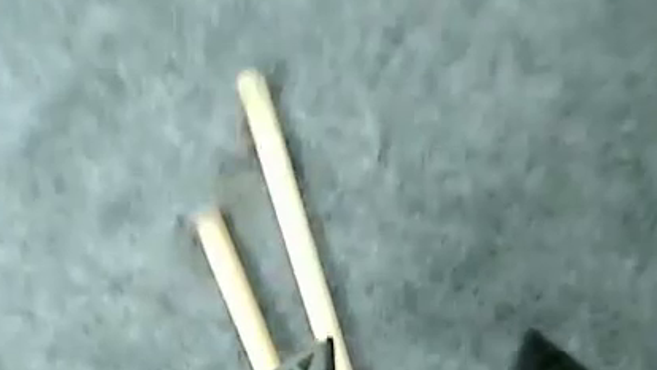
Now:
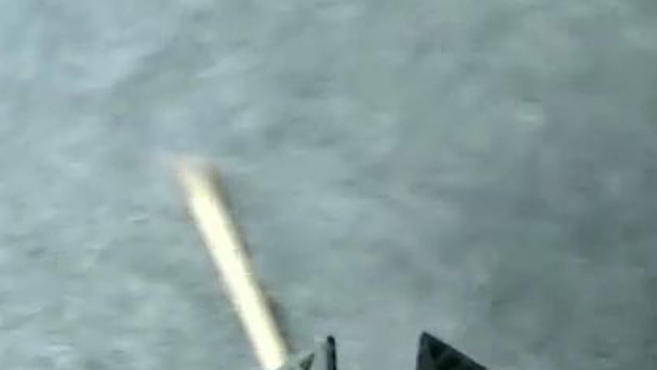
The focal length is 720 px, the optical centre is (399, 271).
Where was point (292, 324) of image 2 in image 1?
out of view
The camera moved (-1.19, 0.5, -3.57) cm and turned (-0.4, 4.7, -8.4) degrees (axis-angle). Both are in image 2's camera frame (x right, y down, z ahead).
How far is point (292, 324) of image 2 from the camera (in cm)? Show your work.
Match in image 1: out of view, so can't triangulate
Depth ≈ 19.1 cm
